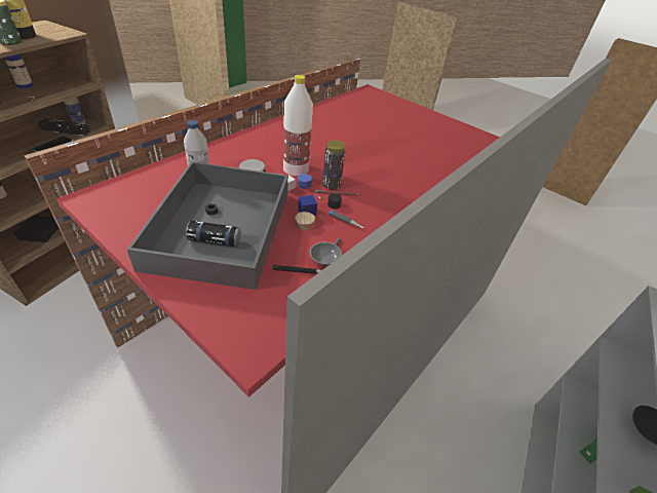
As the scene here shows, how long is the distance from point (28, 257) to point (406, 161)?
1.703 meters

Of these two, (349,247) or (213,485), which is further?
(213,485)

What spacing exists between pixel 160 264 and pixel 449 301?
0.888 metres

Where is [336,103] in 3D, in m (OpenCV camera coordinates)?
(0.035, -0.656, 1.808)

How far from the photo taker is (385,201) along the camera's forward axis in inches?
50.00

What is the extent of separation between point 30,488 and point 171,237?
3.425 ft

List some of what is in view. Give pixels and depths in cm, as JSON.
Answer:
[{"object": "jar", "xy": [334, 164], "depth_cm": 122.2}, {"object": "cube", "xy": [308, 204], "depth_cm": 114.8}, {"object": "can", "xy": [213, 233], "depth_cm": 101.5}, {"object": "bowl", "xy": [324, 253], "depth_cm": 106.2}]

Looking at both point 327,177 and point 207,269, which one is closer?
point 207,269

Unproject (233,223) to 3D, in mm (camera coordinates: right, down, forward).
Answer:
(-269, -66, 1120)

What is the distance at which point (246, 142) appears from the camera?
4.827ft

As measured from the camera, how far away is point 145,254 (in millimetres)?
912

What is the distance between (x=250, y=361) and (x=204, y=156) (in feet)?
2.243

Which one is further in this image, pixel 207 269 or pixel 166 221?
pixel 166 221

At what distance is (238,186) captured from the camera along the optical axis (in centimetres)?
123.7

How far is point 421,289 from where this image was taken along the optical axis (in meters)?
0.885

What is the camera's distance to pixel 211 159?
1.361 metres

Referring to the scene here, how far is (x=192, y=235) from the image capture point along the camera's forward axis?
101.9cm

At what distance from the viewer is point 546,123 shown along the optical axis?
1027 millimetres
